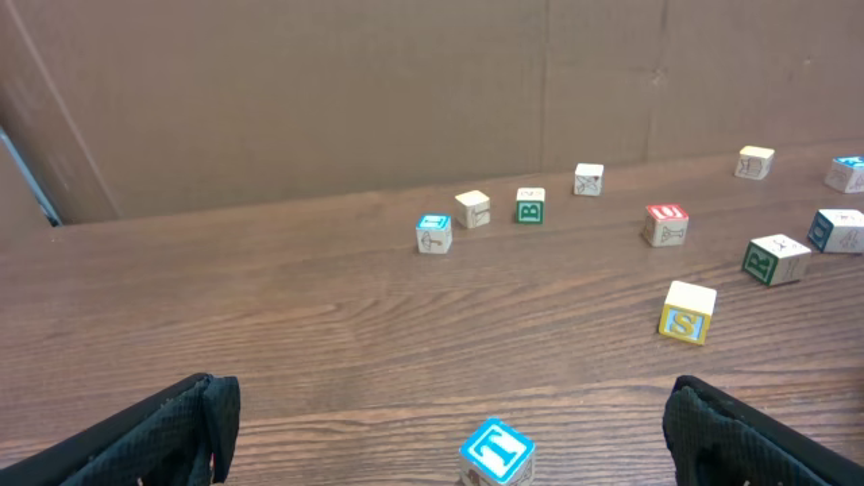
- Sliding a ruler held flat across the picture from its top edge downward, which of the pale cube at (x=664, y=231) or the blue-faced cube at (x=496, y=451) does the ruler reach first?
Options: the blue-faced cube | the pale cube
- the pale cube
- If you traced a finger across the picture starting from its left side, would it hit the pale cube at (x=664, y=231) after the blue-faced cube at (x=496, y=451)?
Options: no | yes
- yes
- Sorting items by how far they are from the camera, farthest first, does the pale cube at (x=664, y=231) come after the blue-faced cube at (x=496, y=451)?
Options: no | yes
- no
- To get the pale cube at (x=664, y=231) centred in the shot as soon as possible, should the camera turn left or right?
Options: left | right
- right
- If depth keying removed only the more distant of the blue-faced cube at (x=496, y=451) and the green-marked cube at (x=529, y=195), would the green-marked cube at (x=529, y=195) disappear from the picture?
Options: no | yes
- yes
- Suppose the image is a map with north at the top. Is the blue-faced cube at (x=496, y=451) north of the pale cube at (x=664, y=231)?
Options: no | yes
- no
